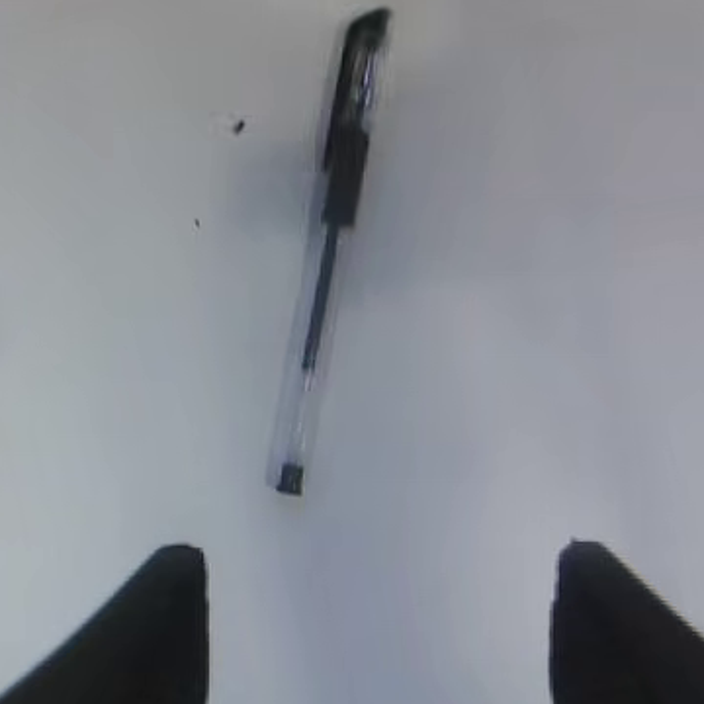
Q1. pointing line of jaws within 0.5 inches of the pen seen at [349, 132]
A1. No.

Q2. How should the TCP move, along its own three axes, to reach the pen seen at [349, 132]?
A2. 0.3 inches to the left, then 1.3 inches up, then 7.9 inches forward.

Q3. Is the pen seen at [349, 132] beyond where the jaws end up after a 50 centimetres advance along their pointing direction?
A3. No.

